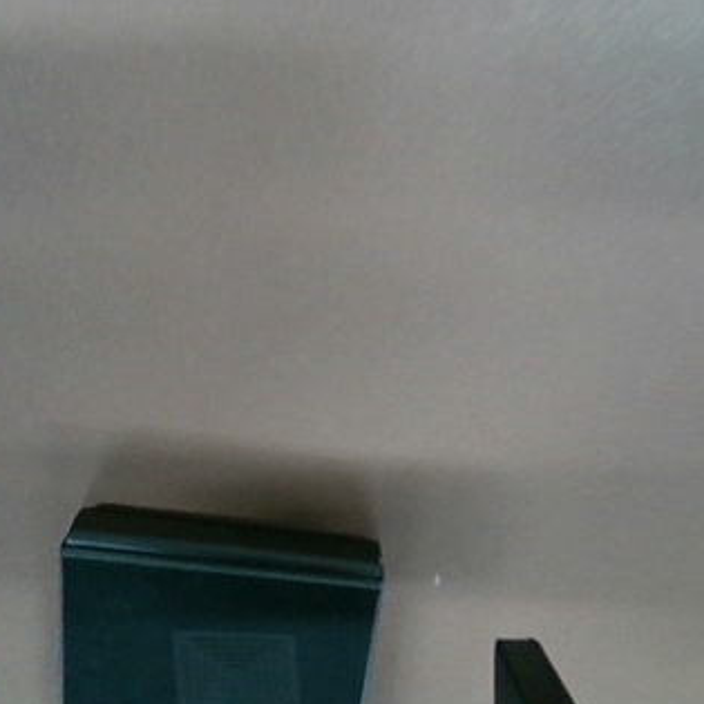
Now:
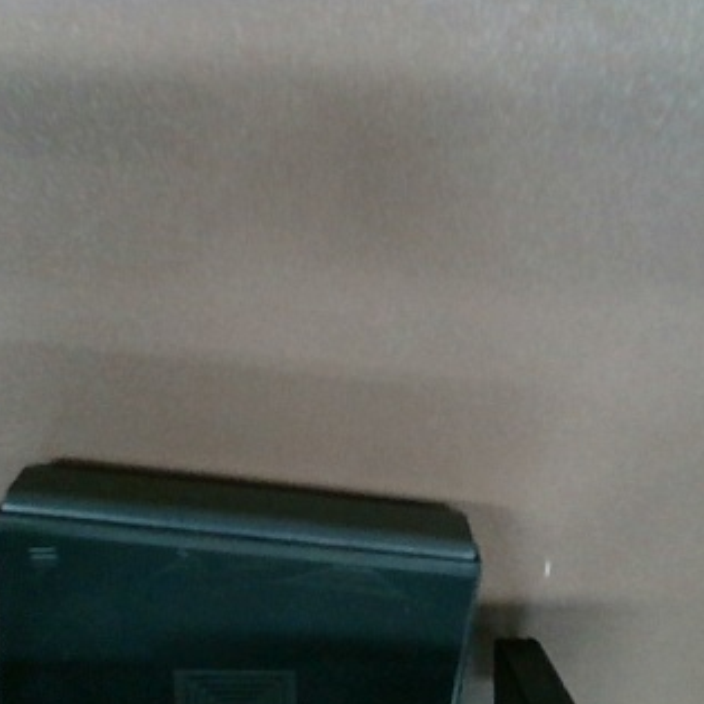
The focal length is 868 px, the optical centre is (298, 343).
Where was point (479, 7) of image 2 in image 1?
[384, 218]
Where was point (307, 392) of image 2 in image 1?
[272, 461]
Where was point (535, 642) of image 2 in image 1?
on the gripper
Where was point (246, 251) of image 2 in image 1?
[230, 370]
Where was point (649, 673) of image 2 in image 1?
hidden
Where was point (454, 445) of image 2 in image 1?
[373, 497]
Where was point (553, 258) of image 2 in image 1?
[437, 376]
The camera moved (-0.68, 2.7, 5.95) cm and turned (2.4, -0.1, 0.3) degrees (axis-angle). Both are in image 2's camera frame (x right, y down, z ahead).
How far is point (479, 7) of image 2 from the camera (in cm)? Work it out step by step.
Same point in image 1: (384, 218)
Lens distortion: small
Corrected for the turn = (384, 218) rotated by (-2.4, 0.1, -0.3) degrees = (385, 254)
Parallax in y = 254 - 7 = 247 px
Pixels from centre = 254 - 343 = -89 px
Depth = (focal length · move down - pixels from centre · move ahead) / parallax = (868 · 2.7 - (-89) · 5.95) / 247 = (2343.6 - (-529.55)) / 247 = 2873.15 / 247 = 11.6 cm
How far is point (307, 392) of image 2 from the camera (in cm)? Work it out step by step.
Same point in image 1: (272, 461)
Lens distortion: small
Corrected for the turn = (272, 461) rotated by (-2.4, 0.1, -0.3) degrees = (274, 498)
Parallax in y = 498 - 392 = 106 px
Pixels from centre = 498 - 343 = 155 px
Depth = (focal length · move down - pixels from centre · move ahead) / parallax = (868 · 2.7 - 155 · 5.95) / 106 = (2343.6 - 922.25) / 106 = 1421.35 / 106 = 13.4 cm
